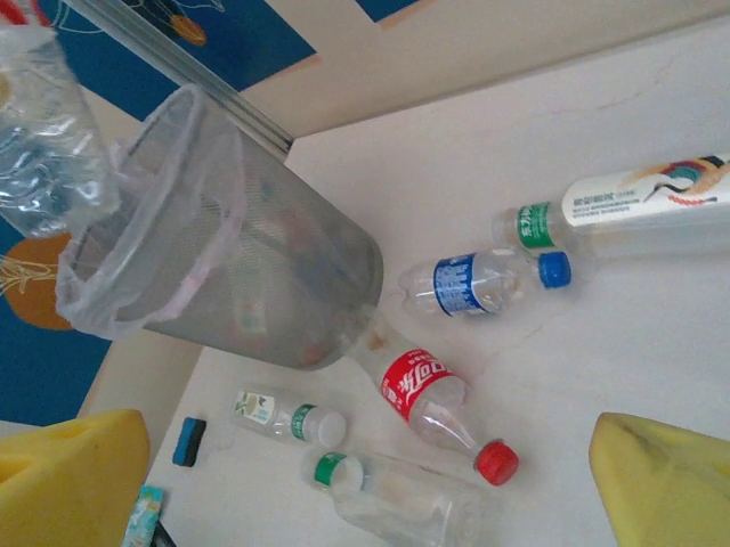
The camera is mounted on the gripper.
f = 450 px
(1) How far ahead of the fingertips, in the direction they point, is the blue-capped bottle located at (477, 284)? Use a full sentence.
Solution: The gripper's remaining advance to be level with the blue-capped bottle located at (477, 284) is 0.280 m.
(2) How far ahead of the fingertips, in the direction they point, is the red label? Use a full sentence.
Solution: The gripper's remaining advance to be level with the red label is 0.249 m.
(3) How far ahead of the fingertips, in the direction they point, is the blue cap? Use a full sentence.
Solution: The gripper's remaining advance to be level with the blue cap is 0.263 m.
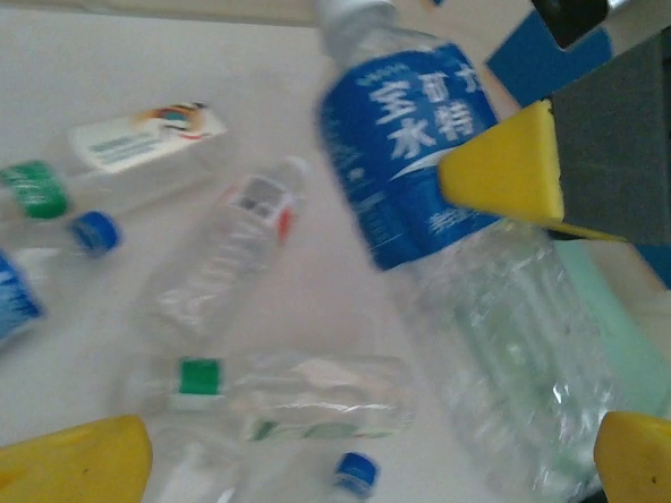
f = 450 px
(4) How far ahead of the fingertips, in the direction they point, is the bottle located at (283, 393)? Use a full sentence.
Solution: The gripper's remaining advance to be level with the bottle located at (283, 393) is 0.163 m.
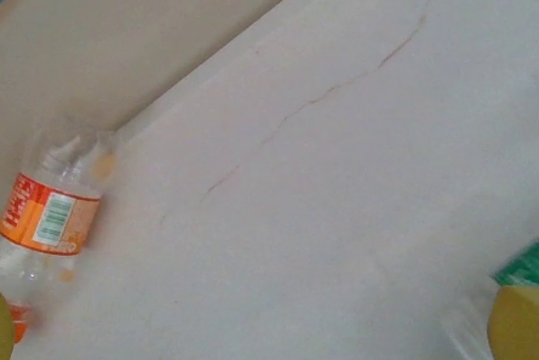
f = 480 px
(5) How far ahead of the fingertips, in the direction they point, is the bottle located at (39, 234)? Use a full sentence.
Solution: The gripper's remaining advance to be level with the bottle located at (39, 234) is 0.175 m.
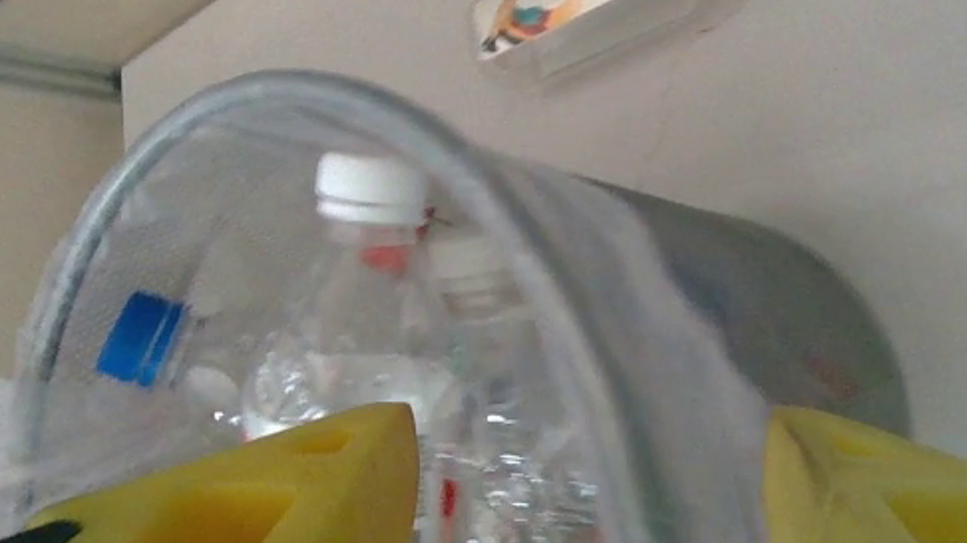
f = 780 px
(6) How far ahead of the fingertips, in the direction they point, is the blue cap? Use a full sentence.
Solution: The gripper's remaining advance to be level with the blue cap is 0.135 m.
